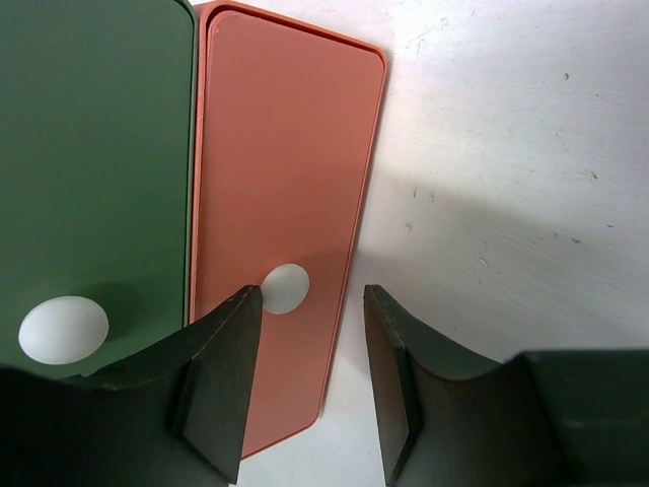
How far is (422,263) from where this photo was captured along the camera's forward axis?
0.145m

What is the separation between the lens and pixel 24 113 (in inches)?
3.44

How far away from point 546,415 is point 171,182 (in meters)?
0.106

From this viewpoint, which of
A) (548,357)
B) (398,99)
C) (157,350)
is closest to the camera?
(548,357)

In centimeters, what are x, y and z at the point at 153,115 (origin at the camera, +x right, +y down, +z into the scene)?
(-4.5, -3.5, 10.2)

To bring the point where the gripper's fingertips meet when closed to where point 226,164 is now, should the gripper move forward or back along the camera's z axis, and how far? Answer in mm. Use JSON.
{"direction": "back", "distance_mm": 31}

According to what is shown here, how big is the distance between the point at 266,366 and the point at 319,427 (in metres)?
0.066

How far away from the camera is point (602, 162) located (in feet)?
0.319

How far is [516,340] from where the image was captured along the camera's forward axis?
11.9cm

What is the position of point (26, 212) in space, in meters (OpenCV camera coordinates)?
(-0.072, -0.009, 0.094)

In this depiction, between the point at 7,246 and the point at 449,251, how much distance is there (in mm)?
126

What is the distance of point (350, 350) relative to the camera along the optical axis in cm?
18.2

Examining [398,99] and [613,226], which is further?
[398,99]

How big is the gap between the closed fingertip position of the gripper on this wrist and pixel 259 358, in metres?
0.038

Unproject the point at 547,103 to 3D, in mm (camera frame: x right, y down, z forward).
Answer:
(59, -39, 106)

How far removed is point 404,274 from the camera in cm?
15.2

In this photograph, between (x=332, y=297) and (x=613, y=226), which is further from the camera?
(x=332, y=297)

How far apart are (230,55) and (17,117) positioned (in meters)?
0.052

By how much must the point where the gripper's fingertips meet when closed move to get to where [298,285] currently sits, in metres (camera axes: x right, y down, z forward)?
(-0.005, -0.002, 0.004)

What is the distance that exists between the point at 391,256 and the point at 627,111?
86mm

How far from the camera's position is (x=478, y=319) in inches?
5.07

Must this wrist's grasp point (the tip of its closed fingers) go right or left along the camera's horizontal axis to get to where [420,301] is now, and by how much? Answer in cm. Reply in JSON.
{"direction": "right", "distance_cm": 4.0}

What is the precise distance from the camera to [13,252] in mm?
96

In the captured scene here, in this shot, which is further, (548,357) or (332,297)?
(332,297)

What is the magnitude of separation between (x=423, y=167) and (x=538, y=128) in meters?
0.040

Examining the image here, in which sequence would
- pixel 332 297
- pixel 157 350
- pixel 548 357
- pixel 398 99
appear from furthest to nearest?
pixel 332 297
pixel 398 99
pixel 157 350
pixel 548 357

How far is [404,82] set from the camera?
143 mm
